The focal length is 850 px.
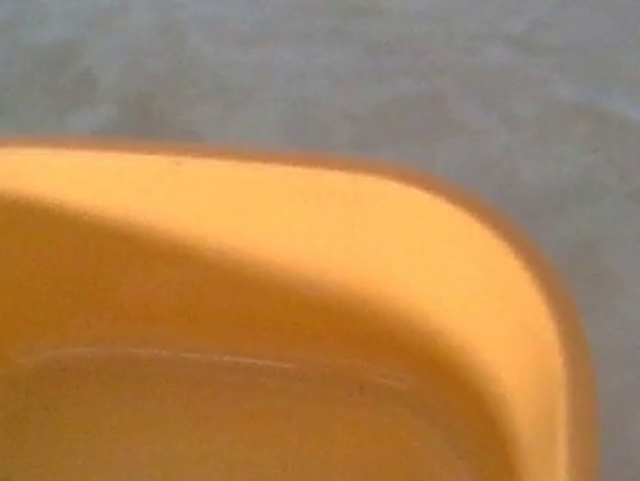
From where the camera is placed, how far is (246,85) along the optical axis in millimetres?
290

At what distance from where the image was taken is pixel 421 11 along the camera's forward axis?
0.30 m

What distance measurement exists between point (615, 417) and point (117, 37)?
217mm

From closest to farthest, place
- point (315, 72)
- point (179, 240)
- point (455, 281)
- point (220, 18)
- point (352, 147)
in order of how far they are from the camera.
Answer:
1. point (455, 281)
2. point (179, 240)
3. point (352, 147)
4. point (315, 72)
5. point (220, 18)

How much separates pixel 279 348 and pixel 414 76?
0.12m

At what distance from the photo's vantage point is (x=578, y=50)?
0.931ft

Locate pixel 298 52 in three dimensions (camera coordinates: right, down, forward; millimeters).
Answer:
(-7, -66, 298)

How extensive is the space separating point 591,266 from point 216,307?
0.10m

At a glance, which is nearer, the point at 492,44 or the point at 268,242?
the point at 268,242

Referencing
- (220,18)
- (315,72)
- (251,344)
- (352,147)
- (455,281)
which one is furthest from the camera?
(220,18)

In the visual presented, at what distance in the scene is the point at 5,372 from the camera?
0.22 meters

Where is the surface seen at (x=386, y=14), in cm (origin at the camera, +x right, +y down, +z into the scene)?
(2.5, -8.3, 30.7)

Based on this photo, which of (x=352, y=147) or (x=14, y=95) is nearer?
(x=352, y=147)

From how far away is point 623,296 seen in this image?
0.22 m

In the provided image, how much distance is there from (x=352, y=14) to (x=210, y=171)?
0.501 feet

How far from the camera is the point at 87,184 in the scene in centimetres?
18.6

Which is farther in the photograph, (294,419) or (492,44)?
(492,44)

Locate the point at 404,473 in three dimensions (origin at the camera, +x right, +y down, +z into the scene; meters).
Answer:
(0.019, 0.053, 0.194)

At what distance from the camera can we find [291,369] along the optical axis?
21.3 centimetres

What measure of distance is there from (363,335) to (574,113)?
116mm

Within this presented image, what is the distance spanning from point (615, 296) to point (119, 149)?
0.13 metres

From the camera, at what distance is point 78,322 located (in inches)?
8.45

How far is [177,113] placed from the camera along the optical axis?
11.21 inches
